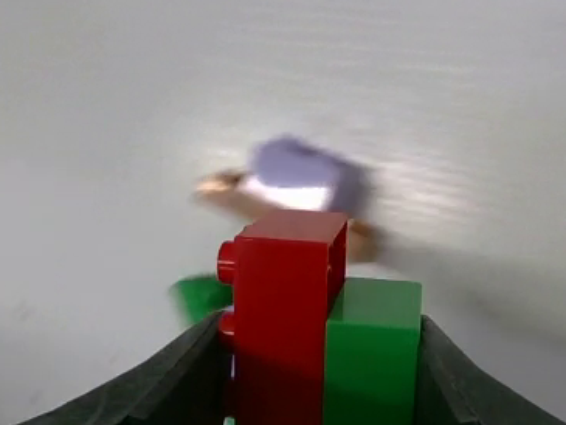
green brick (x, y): (x=374, y=394)
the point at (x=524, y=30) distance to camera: 212 millimetres
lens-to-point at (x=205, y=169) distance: 255 millimetres
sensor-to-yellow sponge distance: No yellow sponge in this image
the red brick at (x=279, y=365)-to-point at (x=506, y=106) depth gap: 87 millimetres
